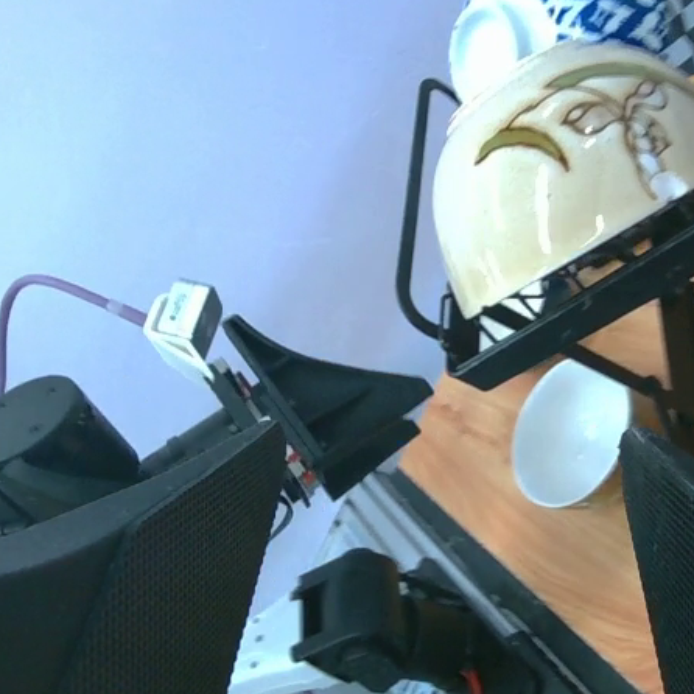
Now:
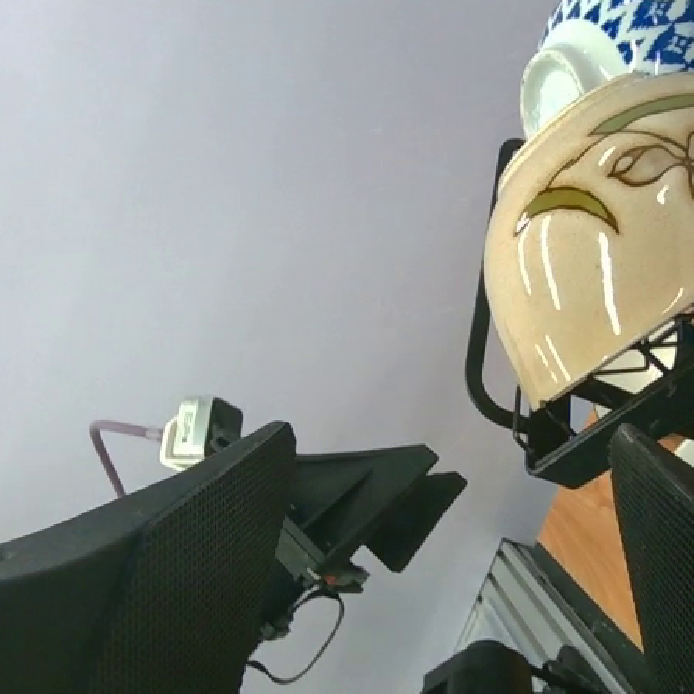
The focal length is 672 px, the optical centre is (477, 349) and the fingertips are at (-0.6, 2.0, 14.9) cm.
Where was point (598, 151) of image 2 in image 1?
[553, 102]
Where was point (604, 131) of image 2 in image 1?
[557, 85]
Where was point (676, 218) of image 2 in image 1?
[613, 163]
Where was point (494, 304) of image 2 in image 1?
[442, 220]
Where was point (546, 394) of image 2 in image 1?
[486, 301]
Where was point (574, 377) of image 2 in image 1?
[512, 288]
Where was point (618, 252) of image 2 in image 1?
[565, 186]
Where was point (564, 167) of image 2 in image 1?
[523, 111]
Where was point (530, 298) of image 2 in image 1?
[480, 217]
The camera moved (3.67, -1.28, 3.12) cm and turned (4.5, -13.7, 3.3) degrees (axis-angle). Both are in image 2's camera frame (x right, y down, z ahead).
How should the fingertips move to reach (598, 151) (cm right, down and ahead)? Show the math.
Same point in image 1: (553, 102)
Lens distortion: small
With the camera's turn undone = (553, 102) rotated by (-4.5, 13.7, -3.3) degrees = (706, 140)
Disparity in x = 706 − 598 = 108 px
Pixels from centre = 706 − 477 = 229 px
Depth = (focal length × move right − pixels from centre × move ahead) / disparity = (672 × 3.67 − 229 × 3.12) / 108 = (2466.24 − 714.48) / 108 = 1751.76 / 108 = 16.2 cm
Right of the camera = (x − centre x) × depth / focal length = (598 − 477) × 16.2 / 672 = 2.9 cm
Down from the camera = (y − centre y) × depth / focal length = (151 − 349) × 16.2 / 672 = -4.8 cm
Offset = (right, down, depth) − fingertips = (2.9, -4.8, 16.2) − (-0.6, 2.0, 14.9) = (3.5, -6.8, 1.3) cm
If I closed now, would that point be between the fingertips? no
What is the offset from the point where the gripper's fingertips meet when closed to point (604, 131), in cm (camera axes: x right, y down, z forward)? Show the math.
Same point in image 1: (557, 85)
Lens distortion: small
With the camera's turn undone = (557, 85) rotated by (-4.5, 13.7, -3.3) degrees = (708, 123)
Disparity in x = 708 − 604 = 104 px
Pixels from centre = 708 − 477 = 231 px
Depth = (focal length × move right − pixels from centre × move ahead) / disparity = (672 × 3.67 − 231 × 3.12) / 104 = (2466.24 − 720.72) / 104 = 1745.52 / 104 = 16.8 cm
Right of the camera = (x − centre x) × depth / focal length = (604 − 477) × 16.8 / 672 = 3.2 cm
Down from the camera = (y − centre y) × depth / focal length = (131 − 349) × 16.8 / 672 = -5.5 cm
Offset = (right, down, depth) − fingertips = (3.2, -5.5, 16.8) − (-0.6, 2.0, 14.9) = (3.8, -7.5, 1.9) cm
If I closed now, would that point be between the fingertips? no
